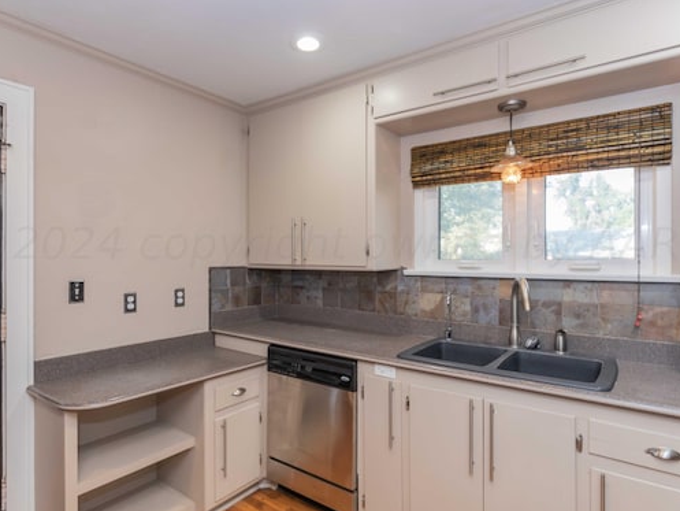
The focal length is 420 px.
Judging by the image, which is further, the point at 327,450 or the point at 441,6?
the point at 327,450

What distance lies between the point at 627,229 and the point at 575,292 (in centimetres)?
39

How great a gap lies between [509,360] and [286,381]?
1228mm

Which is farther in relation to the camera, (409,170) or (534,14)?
(409,170)

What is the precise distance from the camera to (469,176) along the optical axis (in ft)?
8.18

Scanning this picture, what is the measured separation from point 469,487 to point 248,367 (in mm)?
1310

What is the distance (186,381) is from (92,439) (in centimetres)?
65

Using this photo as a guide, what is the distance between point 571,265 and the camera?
2241 mm

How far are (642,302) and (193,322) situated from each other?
2.52 m

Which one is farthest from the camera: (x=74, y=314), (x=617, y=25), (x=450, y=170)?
(x=450, y=170)

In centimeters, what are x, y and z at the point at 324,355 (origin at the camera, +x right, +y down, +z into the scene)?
(-9, 55, 234)

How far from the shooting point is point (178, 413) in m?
2.39

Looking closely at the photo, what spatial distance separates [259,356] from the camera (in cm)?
262

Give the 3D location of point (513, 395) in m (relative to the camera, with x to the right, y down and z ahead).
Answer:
(0.71, 0.57, 1.78)

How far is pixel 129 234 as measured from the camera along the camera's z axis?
7.85ft

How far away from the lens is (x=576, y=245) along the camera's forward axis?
88.6 inches

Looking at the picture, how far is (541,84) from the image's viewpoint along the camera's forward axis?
195 centimetres

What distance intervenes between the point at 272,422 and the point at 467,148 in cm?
201

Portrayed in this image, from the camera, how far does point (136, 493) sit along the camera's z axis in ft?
7.74

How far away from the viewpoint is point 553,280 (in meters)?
2.25

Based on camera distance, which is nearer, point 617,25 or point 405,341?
point 617,25

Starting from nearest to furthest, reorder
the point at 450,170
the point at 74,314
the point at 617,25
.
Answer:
the point at 617,25
the point at 74,314
the point at 450,170

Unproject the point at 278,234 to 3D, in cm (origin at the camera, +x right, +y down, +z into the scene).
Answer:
(-44, -15, 294)
